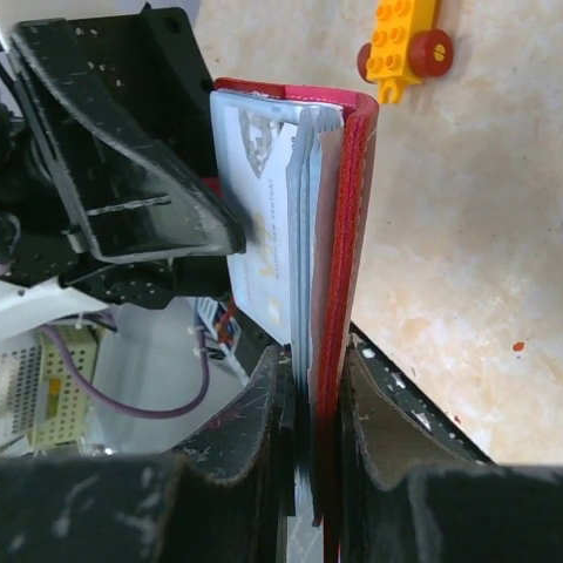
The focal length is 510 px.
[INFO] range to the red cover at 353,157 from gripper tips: 73 mm
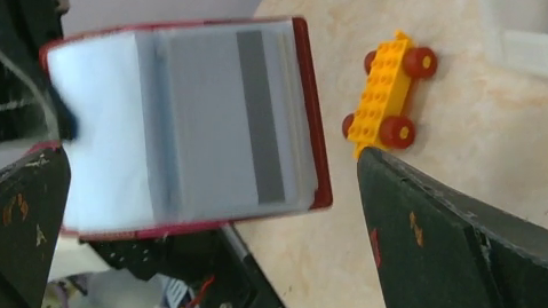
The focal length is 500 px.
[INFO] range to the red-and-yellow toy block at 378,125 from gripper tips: 291 mm
